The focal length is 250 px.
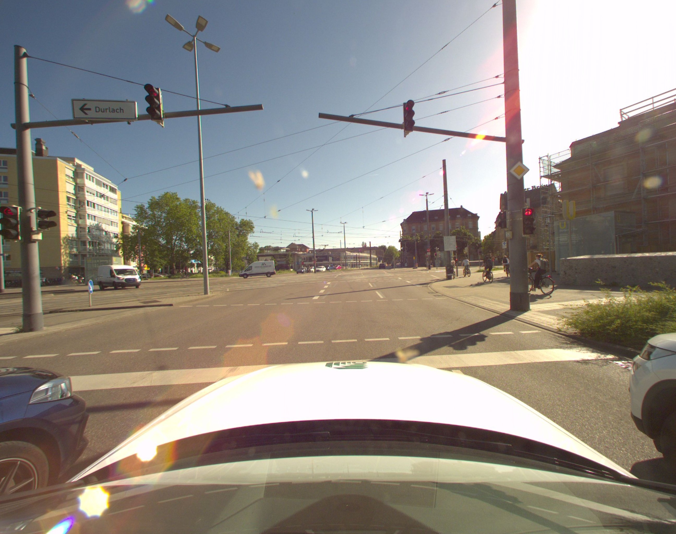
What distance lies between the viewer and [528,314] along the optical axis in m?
7.25

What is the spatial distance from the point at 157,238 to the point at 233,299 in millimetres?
55382

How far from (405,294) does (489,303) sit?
4.40m

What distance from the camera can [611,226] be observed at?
1693 cm

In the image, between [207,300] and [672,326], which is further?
[207,300]

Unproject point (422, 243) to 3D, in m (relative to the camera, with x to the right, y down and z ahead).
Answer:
(25.11, -6.93, 79.51)

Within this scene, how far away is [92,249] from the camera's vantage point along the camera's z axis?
52.4 metres

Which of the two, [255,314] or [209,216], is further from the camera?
[209,216]

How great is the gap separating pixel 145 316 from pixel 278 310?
4309 millimetres

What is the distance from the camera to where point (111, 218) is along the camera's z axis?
59.3 m

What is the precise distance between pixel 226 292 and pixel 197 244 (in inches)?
2053

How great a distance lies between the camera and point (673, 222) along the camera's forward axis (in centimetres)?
1983

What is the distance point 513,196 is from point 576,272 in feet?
26.9

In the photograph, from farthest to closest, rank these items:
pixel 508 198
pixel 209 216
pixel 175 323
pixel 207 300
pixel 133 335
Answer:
pixel 209 216
pixel 207 300
pixel 508 198
pixel 175 323
pixel 133 335

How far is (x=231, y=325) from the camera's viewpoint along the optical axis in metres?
6.81

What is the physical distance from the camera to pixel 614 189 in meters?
23.3

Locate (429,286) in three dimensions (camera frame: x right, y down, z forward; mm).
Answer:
(5994, 1418, 17443)

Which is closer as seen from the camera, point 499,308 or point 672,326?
point 672,326

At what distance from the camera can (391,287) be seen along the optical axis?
1741cm

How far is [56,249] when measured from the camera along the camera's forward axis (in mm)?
45806

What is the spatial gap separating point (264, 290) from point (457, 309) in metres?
12.5

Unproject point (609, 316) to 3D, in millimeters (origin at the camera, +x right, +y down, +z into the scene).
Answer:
(5067, 962, 4798)

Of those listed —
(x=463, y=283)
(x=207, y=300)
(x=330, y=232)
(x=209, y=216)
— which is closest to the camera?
(x=207, y=300)
